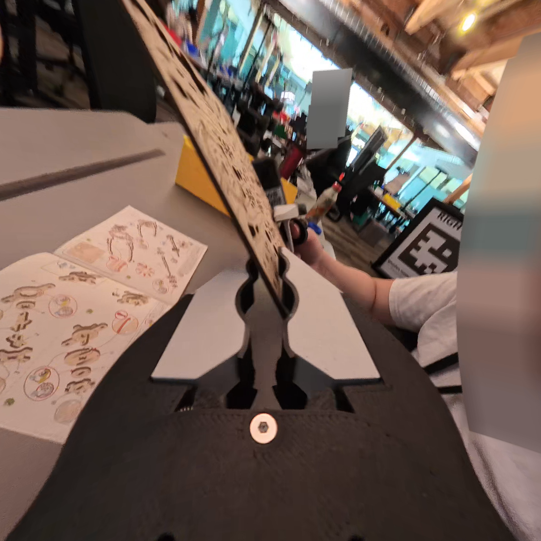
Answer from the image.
Tell me how much more distant the yellow bin @ x=196, y=181 is than the open instruction booklet @ x=88, y=292.
[A] 130 millimetres
[B] 592 millimetres
[C] 61 millimetres
[D] 277 millimetres
=> D
Is it the case that the spot at pixel x=48, y=361 is closer to the camera than the grey table @ x=73, y=146?
[A] No
[B] Yes
=> B
How far away from the viewer does the spot at pixel x=269, y=36 sit?
[A] 7561 millimetres
[B] 3182 millimetres
[C] 2064 millimetres
[D] 4905 millimetres
=> D
